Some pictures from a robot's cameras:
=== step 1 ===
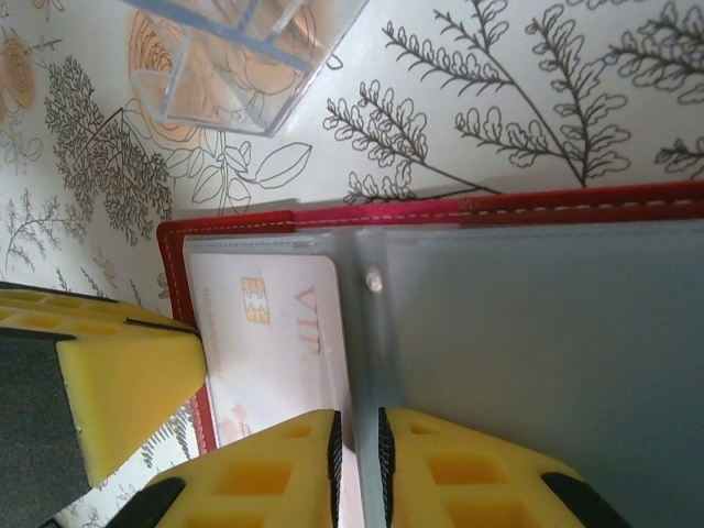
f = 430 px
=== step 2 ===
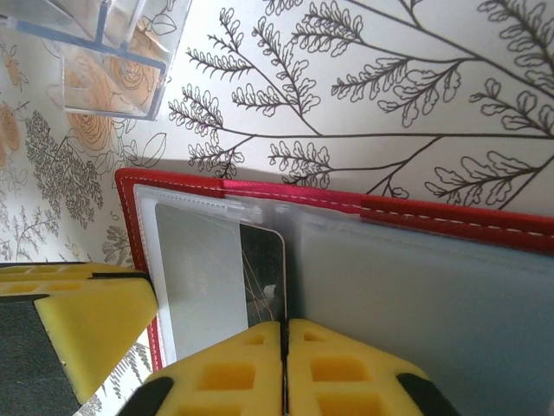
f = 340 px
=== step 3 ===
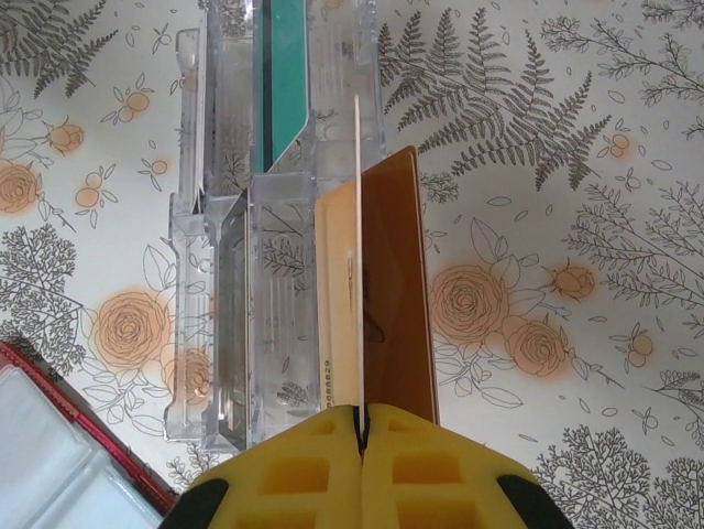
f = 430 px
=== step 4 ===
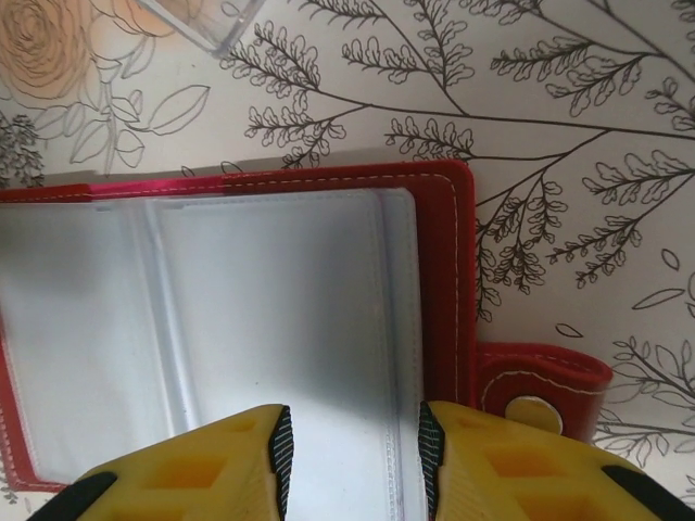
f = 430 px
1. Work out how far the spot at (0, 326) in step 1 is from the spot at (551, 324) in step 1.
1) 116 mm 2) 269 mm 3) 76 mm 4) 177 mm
1)
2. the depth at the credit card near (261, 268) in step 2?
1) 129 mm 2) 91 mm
2)
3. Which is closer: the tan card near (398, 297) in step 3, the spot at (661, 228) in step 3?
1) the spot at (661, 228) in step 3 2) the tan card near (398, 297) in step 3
2)
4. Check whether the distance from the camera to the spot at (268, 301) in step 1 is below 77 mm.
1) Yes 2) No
2)
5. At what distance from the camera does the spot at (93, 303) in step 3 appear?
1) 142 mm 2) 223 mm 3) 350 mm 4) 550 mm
2)
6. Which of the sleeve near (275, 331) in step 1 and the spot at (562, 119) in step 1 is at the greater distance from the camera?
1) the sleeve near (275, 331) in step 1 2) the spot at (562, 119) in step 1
1)
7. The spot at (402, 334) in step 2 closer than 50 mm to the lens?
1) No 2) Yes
1)
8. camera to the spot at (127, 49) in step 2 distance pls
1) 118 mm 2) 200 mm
1)
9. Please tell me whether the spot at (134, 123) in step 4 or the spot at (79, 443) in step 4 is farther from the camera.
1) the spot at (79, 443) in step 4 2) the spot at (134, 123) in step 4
1)
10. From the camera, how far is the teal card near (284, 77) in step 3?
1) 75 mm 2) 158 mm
2)
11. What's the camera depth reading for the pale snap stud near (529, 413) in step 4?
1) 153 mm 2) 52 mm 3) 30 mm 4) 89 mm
4)
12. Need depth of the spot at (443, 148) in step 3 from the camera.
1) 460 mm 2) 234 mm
2)
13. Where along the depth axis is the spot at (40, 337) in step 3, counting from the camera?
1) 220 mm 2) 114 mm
1)
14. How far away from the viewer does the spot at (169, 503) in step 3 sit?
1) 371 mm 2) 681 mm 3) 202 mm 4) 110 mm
3)
